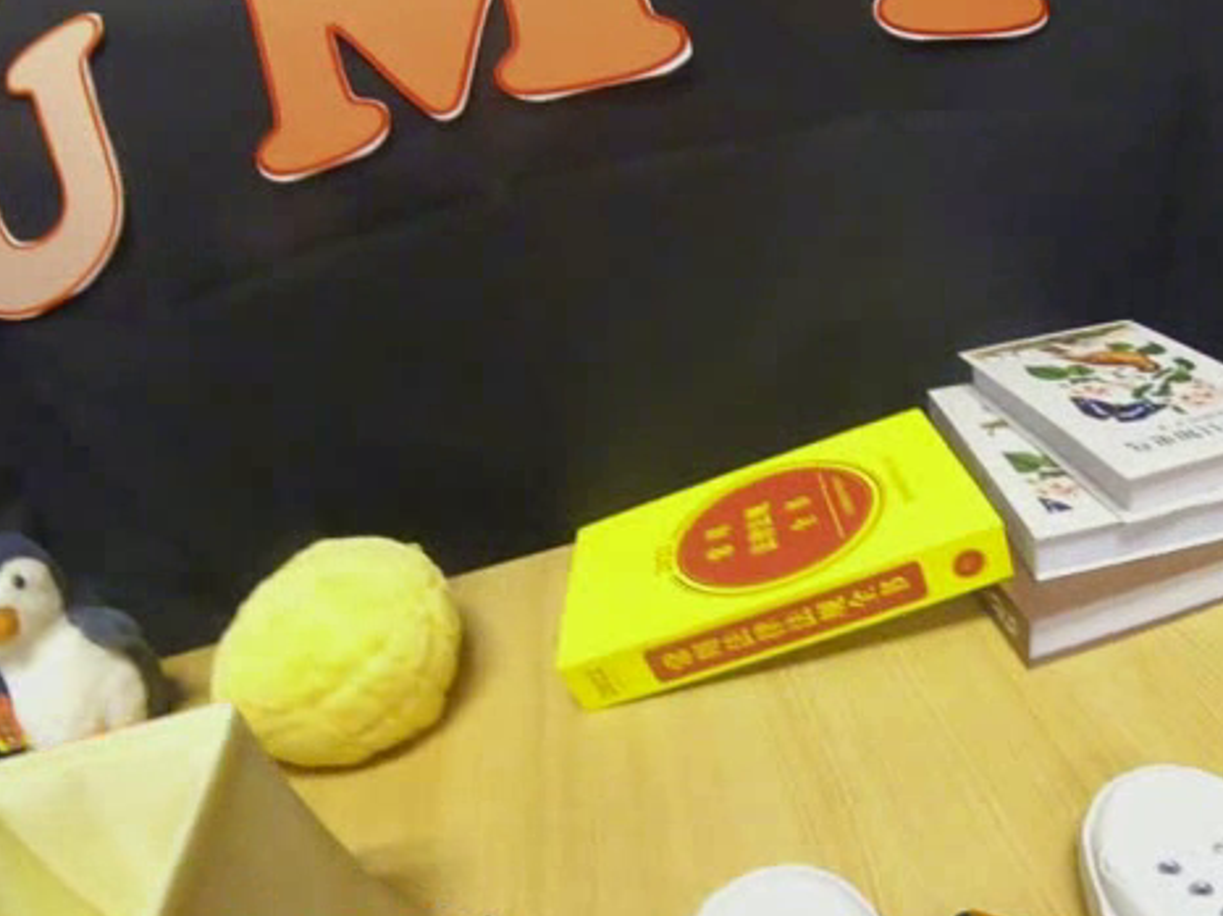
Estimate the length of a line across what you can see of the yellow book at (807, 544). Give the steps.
Physical size: about 26.3 cm
Edges: (559, 630), (979, 486)
Size in the image = sqrt((979 - 559)^2 + (630 - 486)^2) = 444 px
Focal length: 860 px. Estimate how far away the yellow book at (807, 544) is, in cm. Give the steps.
Depth = focal length * physical size / size in the image = 860 * 26.3 / 444 = 50.9 cm
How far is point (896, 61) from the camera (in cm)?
56.8
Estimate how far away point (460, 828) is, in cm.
42.7
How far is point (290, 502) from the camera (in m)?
0.743
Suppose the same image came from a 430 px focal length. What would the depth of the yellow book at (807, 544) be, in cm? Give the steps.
Depth = focal length * physical size / size in the image = 430 * 26.3 / 444 = 25.5 cm
